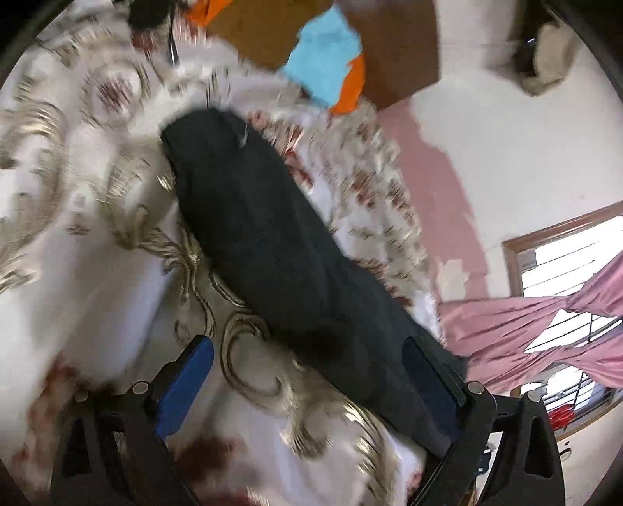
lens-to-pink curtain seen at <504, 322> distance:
88.8 cm
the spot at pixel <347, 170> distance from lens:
45.6 cm
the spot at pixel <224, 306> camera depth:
11.9 cm
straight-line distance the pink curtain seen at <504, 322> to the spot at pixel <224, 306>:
130.4 cm
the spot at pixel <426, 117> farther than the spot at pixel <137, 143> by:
82.9 cm
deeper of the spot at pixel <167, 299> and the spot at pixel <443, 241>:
the spot at pixel <443, 241>
